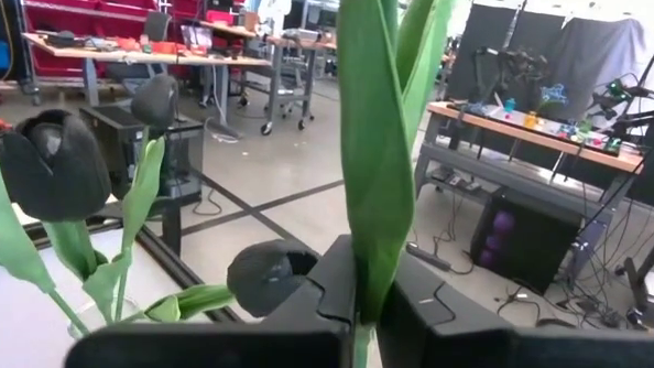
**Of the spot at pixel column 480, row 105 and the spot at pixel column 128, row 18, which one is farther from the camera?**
The spot at pixel column 128, row 18.

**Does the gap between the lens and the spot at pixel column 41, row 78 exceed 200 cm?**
Yes.

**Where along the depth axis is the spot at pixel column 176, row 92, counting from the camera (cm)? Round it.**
29 cm.

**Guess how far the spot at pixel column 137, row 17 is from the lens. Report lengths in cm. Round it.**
364 cm.

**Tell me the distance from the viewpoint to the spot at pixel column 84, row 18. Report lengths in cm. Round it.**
338 cm.

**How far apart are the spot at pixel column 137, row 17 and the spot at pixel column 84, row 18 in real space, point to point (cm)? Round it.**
47 cm.

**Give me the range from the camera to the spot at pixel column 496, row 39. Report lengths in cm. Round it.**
368 cm.

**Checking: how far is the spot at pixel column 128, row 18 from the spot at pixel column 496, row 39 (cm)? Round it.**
378 cm.

